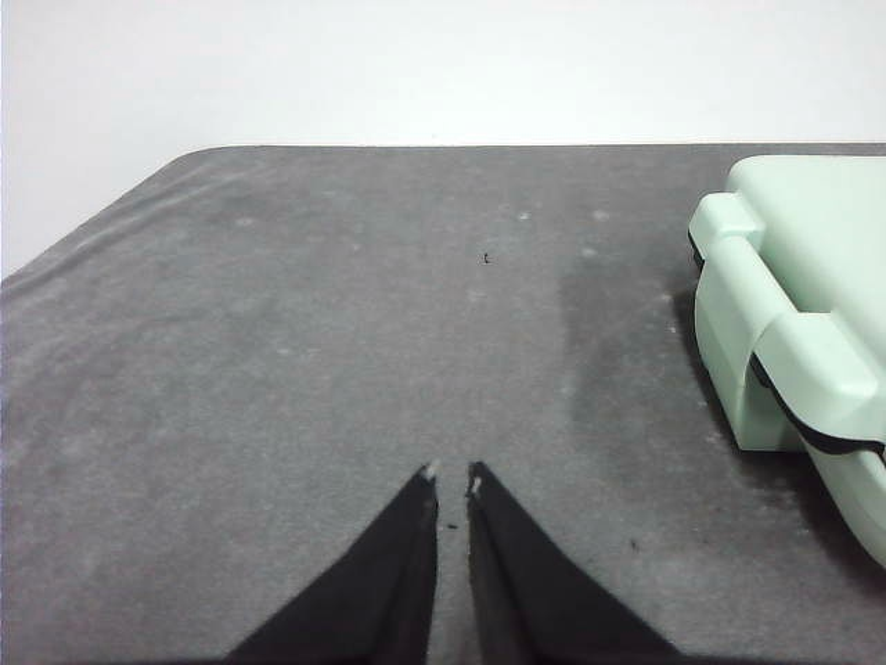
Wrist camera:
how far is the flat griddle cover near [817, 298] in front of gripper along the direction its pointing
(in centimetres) 13.3 centimetres
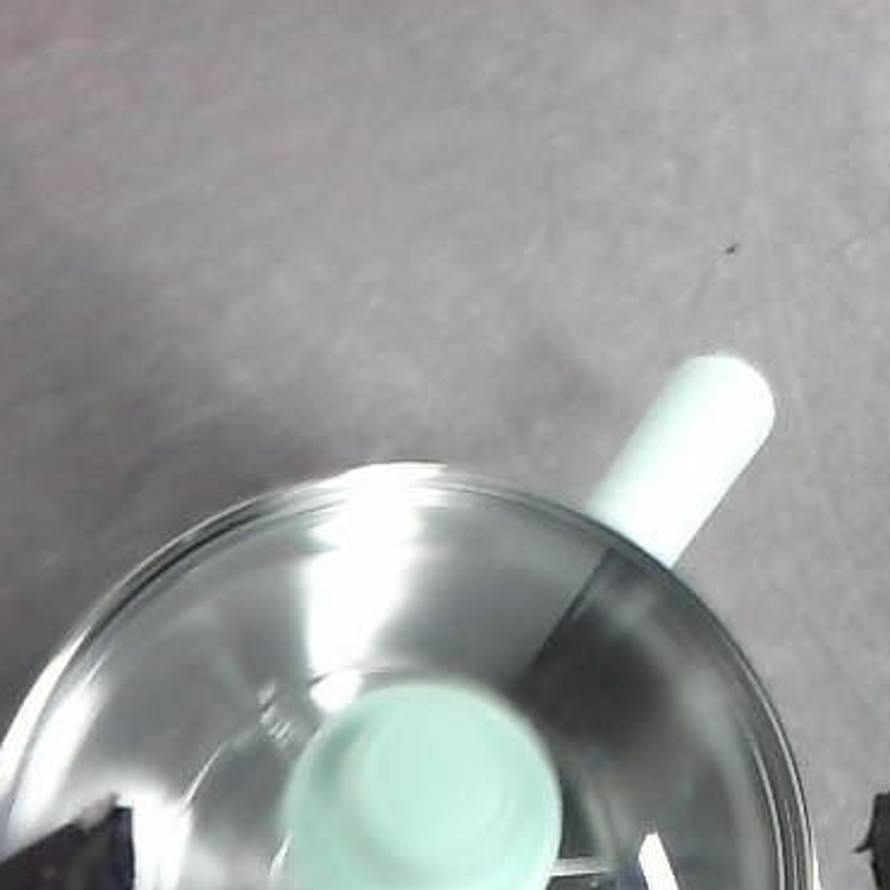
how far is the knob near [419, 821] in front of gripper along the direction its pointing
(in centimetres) 4.1 centimetres
